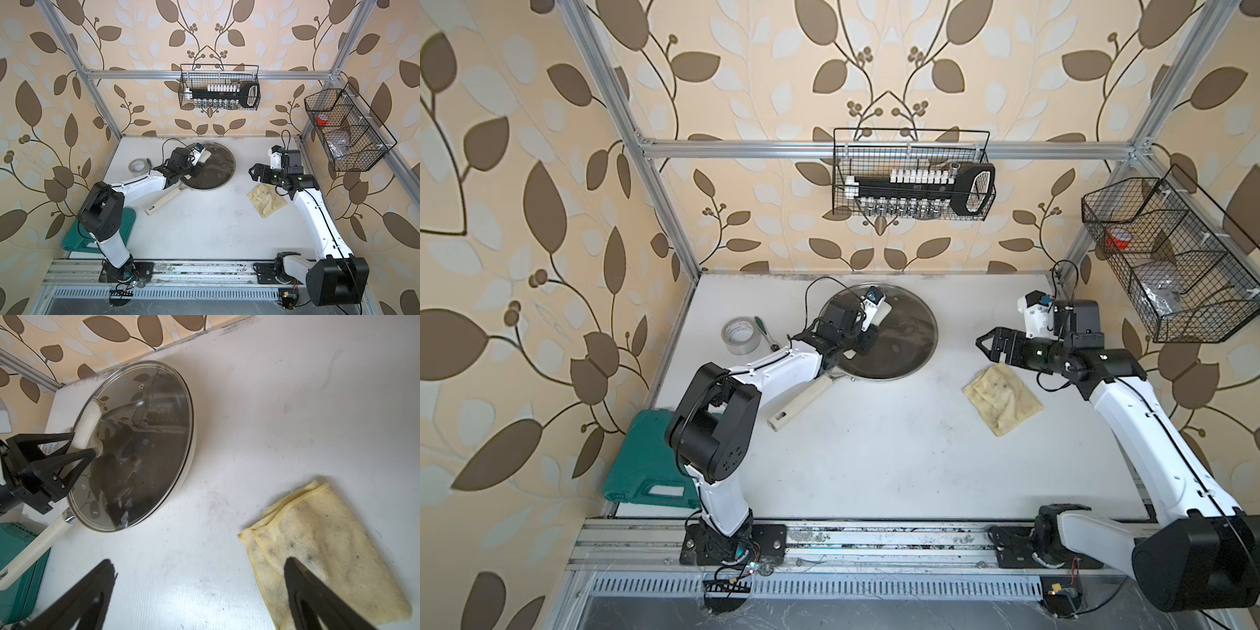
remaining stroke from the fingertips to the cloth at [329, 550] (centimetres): 9
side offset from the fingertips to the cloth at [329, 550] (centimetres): 17 right
